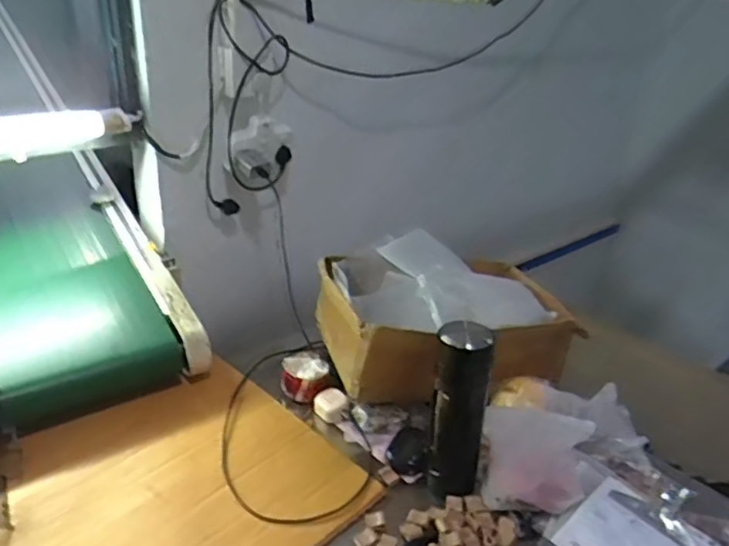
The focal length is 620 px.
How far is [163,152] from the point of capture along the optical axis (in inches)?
44.11

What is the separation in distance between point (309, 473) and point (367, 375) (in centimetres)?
16.6

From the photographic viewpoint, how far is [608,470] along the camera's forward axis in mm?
842

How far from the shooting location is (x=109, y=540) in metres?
0.75

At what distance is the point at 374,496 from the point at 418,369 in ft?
0.62

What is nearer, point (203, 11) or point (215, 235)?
point (203, 11)

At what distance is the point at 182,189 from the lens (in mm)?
1173

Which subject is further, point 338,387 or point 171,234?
point 171,234

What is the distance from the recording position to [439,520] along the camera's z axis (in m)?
0.79

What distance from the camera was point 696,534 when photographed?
28.71 inches

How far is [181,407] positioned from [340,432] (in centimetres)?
24.6

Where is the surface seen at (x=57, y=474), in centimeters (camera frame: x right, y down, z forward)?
(-40.2, 26.4, 81.3)

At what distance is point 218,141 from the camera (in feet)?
3.82

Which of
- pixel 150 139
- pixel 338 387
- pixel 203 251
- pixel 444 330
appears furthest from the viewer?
pixel 203 251

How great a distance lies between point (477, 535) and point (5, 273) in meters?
0.84

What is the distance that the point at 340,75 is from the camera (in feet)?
4.74

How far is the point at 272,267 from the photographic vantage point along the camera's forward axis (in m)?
1.32

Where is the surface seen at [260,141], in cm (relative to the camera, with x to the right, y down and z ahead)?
(-20.2, -25.6, 121.1)

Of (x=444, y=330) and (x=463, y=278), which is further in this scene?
(x=463, y=278)

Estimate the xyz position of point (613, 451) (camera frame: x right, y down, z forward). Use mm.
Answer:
(347, 249, 867)

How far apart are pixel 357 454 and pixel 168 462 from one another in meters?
0.27

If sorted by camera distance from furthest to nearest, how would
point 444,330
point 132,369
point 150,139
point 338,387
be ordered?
point 150,139 → point 338,387 → point 132,369 → point 444,330

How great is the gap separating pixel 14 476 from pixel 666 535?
2.649ft
